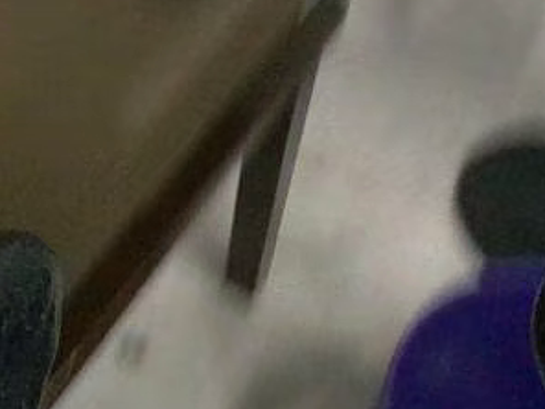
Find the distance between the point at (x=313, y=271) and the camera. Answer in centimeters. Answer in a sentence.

From the lens, the point at (x=313, y=271) is about 90.4 cm away.

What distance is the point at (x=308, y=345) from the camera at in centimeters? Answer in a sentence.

The point at (x=308, y=345) is at a depth of 85.5 cm.

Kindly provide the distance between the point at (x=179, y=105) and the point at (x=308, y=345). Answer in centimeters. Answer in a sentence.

Between the point at (x=179, y=105) and the point at (x=308, y=345), the distance is 59.8 cm.

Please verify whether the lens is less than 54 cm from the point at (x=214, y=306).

no

